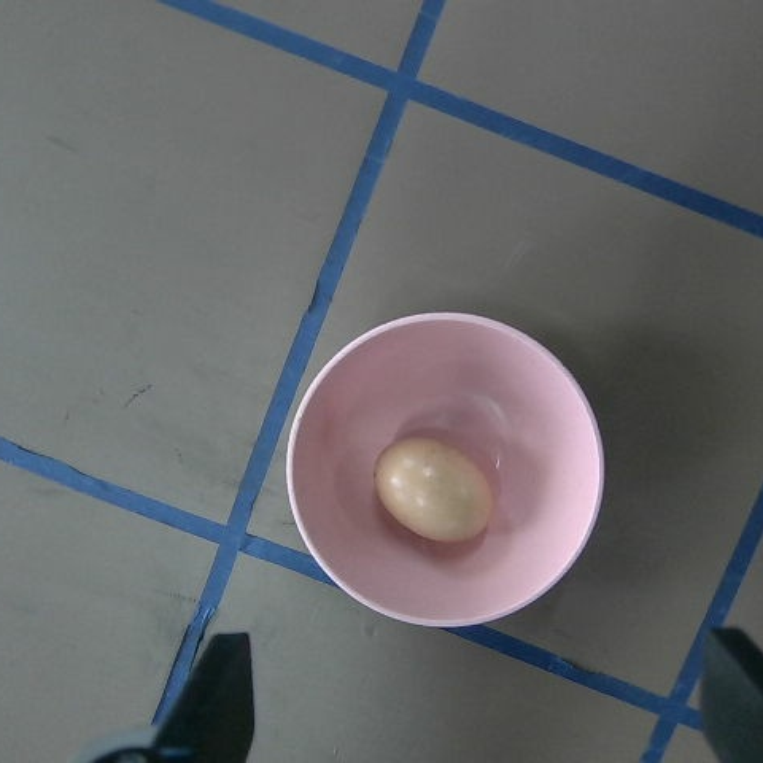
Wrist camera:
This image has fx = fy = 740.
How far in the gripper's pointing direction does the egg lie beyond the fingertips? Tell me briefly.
Roughly 17.3 cm ahead of the tips.
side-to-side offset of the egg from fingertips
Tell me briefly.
About 0.5 cm left, I think.
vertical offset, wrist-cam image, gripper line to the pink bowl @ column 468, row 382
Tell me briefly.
Roughly 3.8 cm up.
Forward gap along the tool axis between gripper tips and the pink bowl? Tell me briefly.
19.7 cm or so.
